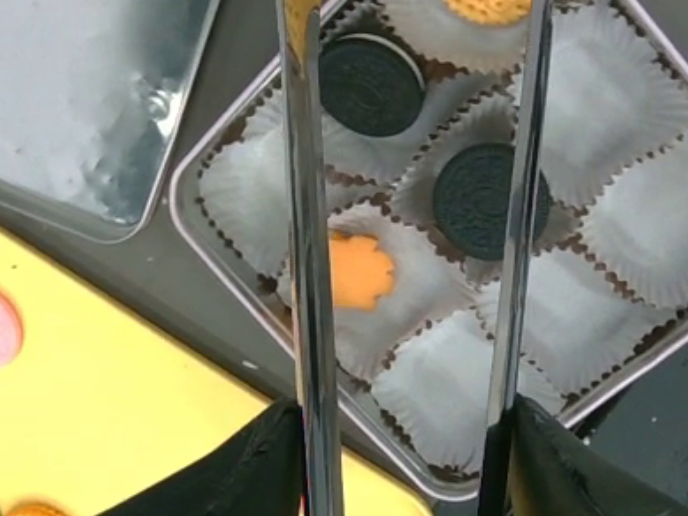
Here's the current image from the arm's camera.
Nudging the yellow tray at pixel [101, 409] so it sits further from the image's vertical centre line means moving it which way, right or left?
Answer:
Left.
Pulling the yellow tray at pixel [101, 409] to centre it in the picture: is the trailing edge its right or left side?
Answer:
Left.
